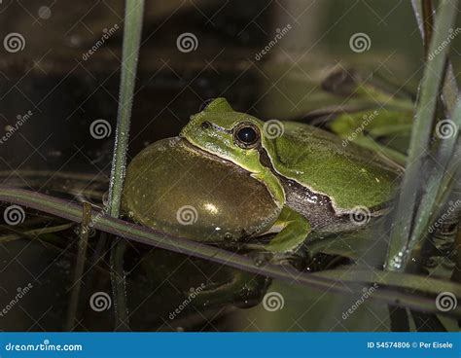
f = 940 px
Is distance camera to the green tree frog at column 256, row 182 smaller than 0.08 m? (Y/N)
N

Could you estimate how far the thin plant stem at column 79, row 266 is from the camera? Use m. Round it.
Looks like 0.16 m.

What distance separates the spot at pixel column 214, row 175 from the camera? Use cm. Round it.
Looks like 16 cm.

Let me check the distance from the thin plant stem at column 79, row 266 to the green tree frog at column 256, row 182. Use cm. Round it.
It comes to 3 cm.

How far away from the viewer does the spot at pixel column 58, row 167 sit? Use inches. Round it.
Estimated at 7 in.

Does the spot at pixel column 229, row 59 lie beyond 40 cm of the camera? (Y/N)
N

